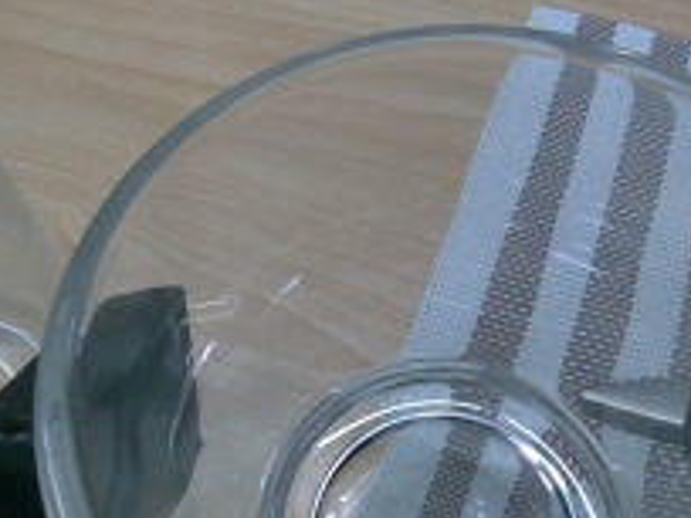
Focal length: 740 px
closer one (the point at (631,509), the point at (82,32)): point at (631,509)
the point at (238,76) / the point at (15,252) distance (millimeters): 82
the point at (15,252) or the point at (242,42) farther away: point at (242,42)
